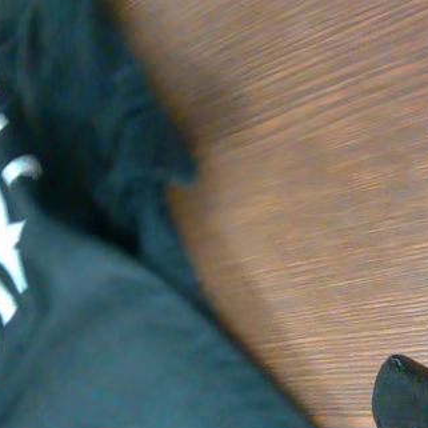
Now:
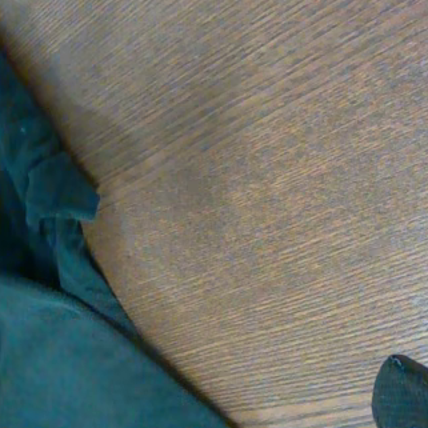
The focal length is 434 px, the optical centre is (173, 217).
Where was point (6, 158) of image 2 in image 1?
[93, 105]
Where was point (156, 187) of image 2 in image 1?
[265, 158]
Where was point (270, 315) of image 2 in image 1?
[384, 315]
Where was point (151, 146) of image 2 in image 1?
[265, 110]
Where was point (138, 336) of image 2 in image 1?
[217, 320]
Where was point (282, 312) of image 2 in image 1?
[400, 314]
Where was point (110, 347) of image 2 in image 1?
[186, 328]
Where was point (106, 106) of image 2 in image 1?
[215, 60]
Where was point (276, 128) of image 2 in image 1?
out of view
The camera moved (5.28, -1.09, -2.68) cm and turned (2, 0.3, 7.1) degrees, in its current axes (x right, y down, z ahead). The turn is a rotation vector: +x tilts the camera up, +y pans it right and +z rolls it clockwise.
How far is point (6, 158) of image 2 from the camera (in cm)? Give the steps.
Match in image 1: (93, 105)
Lens distortion: small
With the camera's turn undone = (93, 105) rotated by (-2, -0.3, -7.1) degrees = (79, 132)
Shift in x = 79 - 6 = 73 px
Pixels from centre = 79 - 173 = -94 px
Depth = (focal length * move right - pixels from centre * move ahead) / shift = (434 * 5.28 - (-94) * (-2.68)) / 73 = (2291.52 - 251.92) / 73 = 2039.6 / 73 = 27.9 cm
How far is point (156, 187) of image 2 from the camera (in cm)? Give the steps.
Match in image 1: (265, 158)
Lens distortion: small
With the camera's turn undone = (265, 158) rotated by (-2, -0.3, -7.1) degrees = (255, 163)
Shift in x = 255 - 156 = 99 px
Pixels from centre = 255 - 173 = 82 px
Depth = (focal length * move right - pixels from centre * move ahead) / shift = (434 * 5.28 - 82 * (-2.68)) / 99 = (2291.52 - (-219.76)) / 99 = 2511.28 / 99 = 25.4 cm
